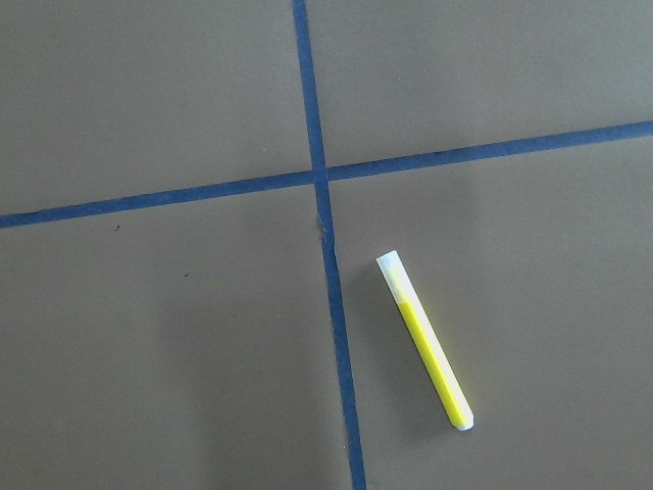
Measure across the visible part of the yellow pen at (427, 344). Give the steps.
True span ≈ 13.3 cm
Opposite edges: (386, 254), (467, 429)
Span in the image = √((467 - 386)² + (429 - 254)²) = 193 px
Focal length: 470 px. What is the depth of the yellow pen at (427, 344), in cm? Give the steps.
Distance = focal length · true span / span in the image = 470 · 13.3 / 193 = 32.4 cm
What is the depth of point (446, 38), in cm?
34.6
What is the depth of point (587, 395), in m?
0.331
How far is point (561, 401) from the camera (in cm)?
33.2
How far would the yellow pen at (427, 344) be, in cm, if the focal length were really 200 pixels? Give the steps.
Distance = focal length · true span / span in the image = 200 · 13.3 / 193 = 13.8 cm
